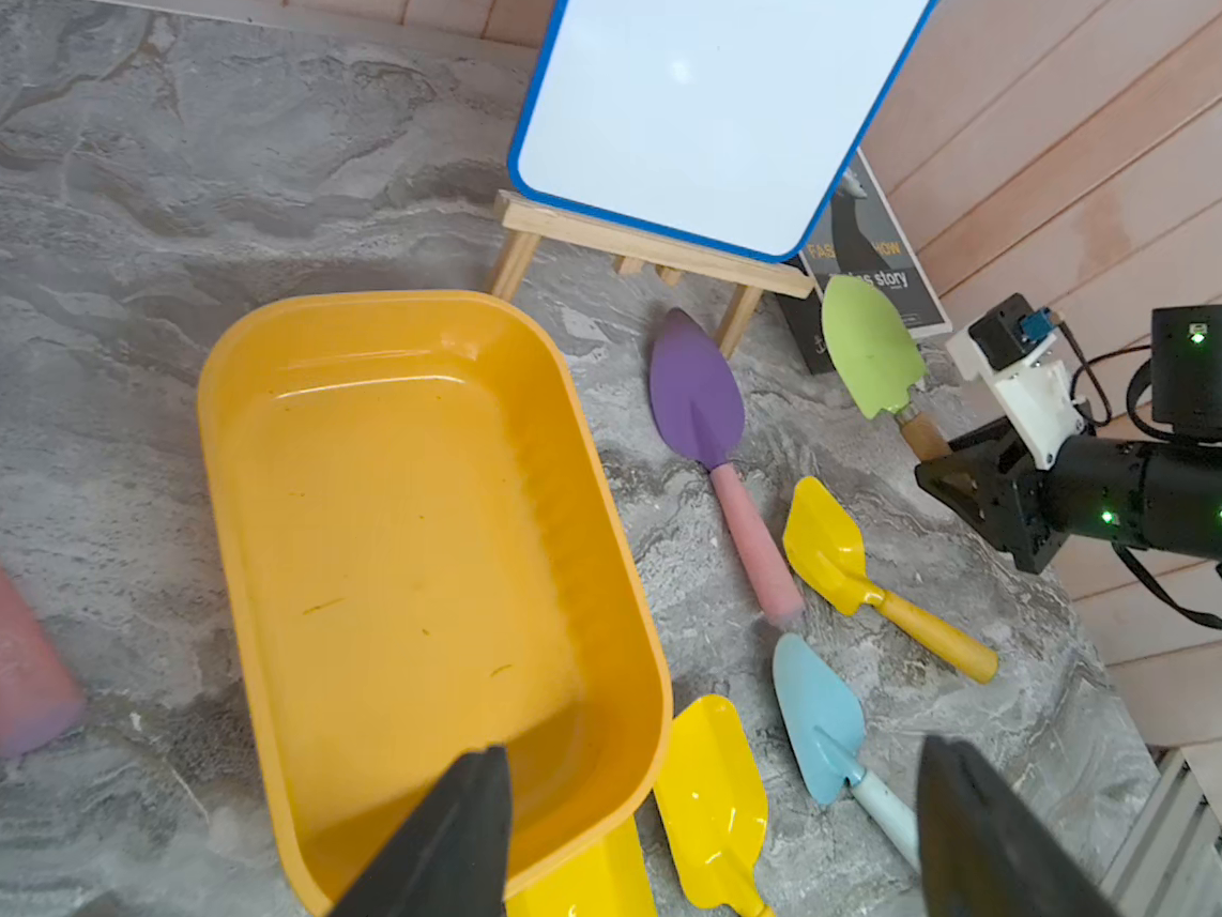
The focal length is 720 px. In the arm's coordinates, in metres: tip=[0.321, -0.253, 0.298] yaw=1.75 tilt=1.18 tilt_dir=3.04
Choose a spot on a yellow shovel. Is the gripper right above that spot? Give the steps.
Yellow shovel: at (707, 789)
Spot straight below the gripper: (324, 867)
Offset right in the picture ≈ 0.178 m
Offset up in the picture ≈ 0.037 m
Picture right, in the arm's axes = (cos(yaw), sin(yaw)) = (cos(1.75), sin(1.75)) = (-0.178, 0.984)
Picture up, in the arm's axes = (-sin(yaw), cos(yaw)) = (-0.984, -0.178)
Move = offset right × picture right + offset up × picture up = 0.178 × (-0.178, 0.984) + 0.037 × (-0.984, -0.178) = (-0.068, 0.169) m
Goal = tip + move = (0.321, -0.253) + (-0.068, 0.169) = (0.253, -0.084) m
Length of the move = √((-0.068)² + 0.169²) = 0.182 m
Lined up (within 0.02 m)? 0.182 ≥ 0.02, so no
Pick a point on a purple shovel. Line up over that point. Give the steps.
Purple shovel: at (693, 392)
Spot straight below the gripper: (324, 867)
Offset right in the picture ≈ 0.164 m
Offset up in the picture ≈ 0.267 m
Picture right, in the arm's axes = (cos(yaw), sin(yaw)) = (cos(1.75), sin(1.75)) = (-0.178, 0.984)
Picture up, in the arm's axes = (-sin(yaw), cos(yaw)) = (-0.984, -0.178)
Move = offset right × picture right + offset up × picture up = 0.164 × (-0.178, 0.984) + 0.267 × (-0.984, -0.178) = (-0.292, 0.114) m
Goal = tip + move = (0.321, -0.253) + (-0.292, 0.114) = (0.029, -0.139) m
Length of the move = √((-0.292)² + 0.114²) = 0.313 m
Lined up before moving (within 0.02 m)? 0.313 ≥ 0.02, so no
